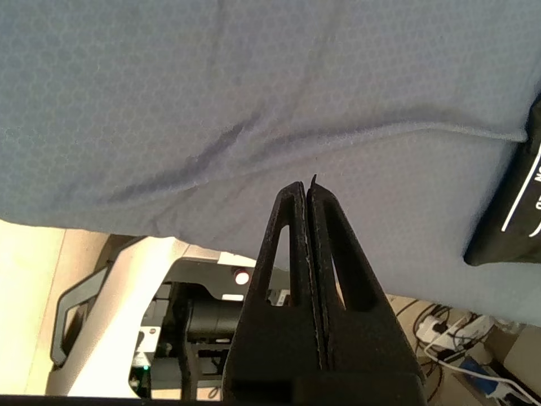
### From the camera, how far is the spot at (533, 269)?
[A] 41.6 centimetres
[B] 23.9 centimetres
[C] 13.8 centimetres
A

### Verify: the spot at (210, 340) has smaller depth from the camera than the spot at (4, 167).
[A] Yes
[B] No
B

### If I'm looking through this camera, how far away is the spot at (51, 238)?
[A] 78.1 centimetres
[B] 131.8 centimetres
A

